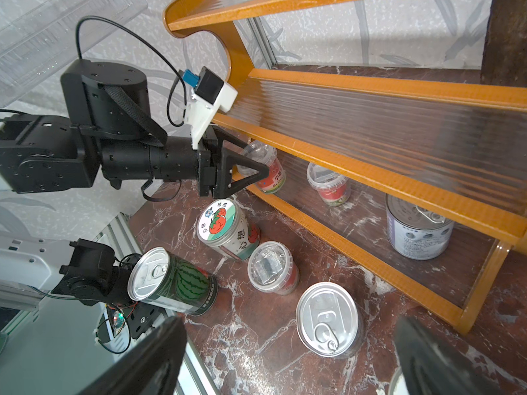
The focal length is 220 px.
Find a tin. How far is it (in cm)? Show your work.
Pixel: (330, 327)
Edges: (298, 334), (357, 309)
Apparent span = sqrt((357 - 298)^2 + (334 - 309)^2) = 64 px
Actual span ≈ 7.5 cm
Depth = focal length * actual span / apparent span = 220 * 7.5 / 64 = 25.8 cm
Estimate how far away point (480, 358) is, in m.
0.24
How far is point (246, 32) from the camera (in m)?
0.76
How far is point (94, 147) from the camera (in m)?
0.26
